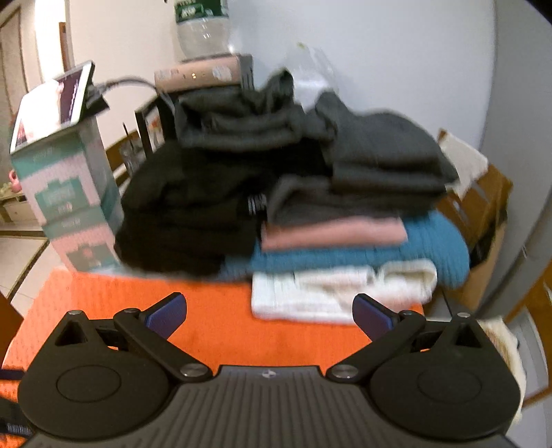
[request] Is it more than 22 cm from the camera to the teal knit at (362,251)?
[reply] yes
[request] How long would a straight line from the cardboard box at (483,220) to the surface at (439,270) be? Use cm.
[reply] 50.8 cm
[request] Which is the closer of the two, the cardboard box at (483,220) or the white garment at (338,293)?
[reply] the white garment
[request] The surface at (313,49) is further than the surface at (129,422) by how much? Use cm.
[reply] 62.4 cm
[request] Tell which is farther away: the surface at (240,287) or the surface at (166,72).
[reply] the surface at (166,72)
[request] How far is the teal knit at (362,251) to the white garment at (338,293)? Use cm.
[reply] 7.3 cm
